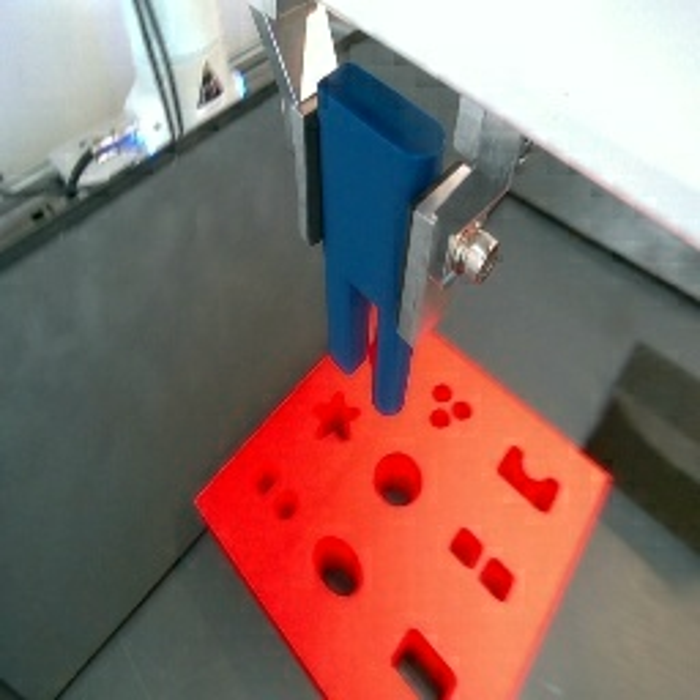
**Question:** How far back from the lens is the spot at (348, 594) in m? Number only.
**Answer:** 0.326

**Question:** What distance is the board at pixel (288, 534) from the camera at in m? Number only.
**Answer:** 0.316

**Question:** Would you say the spot at (619, 384) or the spot at (529, 430) is farther from the camera?
**Answer:** spot at (619, 384)

**Question:** Tell me if the spot at (209, 354) is nearer to the camera than 0.78 m. Reply YES or NO.
**Answer:** YES

**Question:** More than 0.2 m between the camera and the spot at (261, 179)? Reply YES or NO.
**Answer:** YES

**Question:** For this image, determine the depth of the spot at (591, 313). (Unit: m) Number only.
**Answer:** 0.481

**Question:** dist the board at pixel (288, 534) to the spot at (304, 348) in m? Number only.
**Answer:** 0.146

**Question:** At what distance from the camera does the spot at (304, 348) appear in m? Number only.
**Answer:** 0.418

